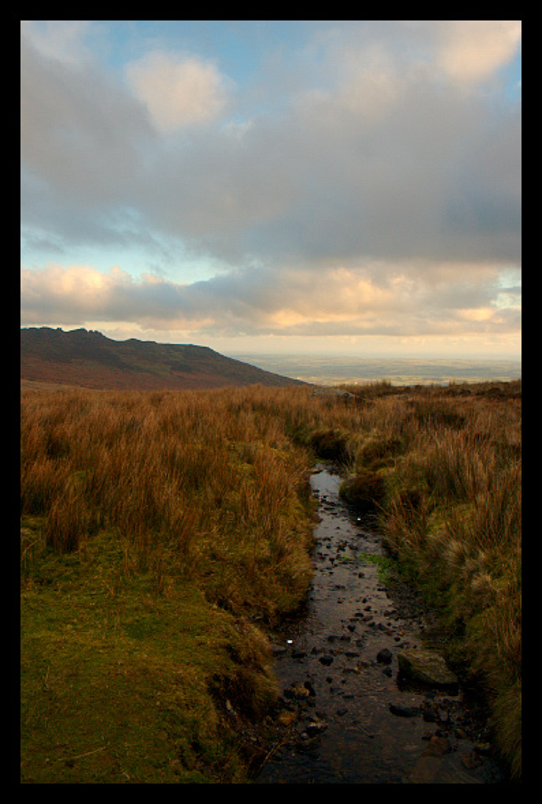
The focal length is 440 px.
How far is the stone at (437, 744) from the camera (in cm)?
274.8
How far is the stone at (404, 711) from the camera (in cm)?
309.2
